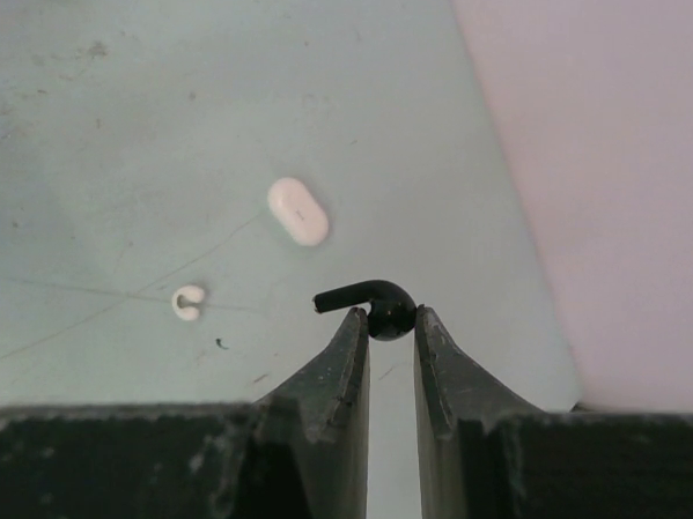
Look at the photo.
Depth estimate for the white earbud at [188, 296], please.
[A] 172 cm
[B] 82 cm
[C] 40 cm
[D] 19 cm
C
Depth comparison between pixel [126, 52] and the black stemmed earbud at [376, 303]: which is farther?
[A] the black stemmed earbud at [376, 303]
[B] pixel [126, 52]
B
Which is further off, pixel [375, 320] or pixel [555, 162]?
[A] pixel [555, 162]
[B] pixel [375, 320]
A
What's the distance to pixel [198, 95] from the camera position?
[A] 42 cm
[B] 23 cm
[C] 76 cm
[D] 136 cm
A
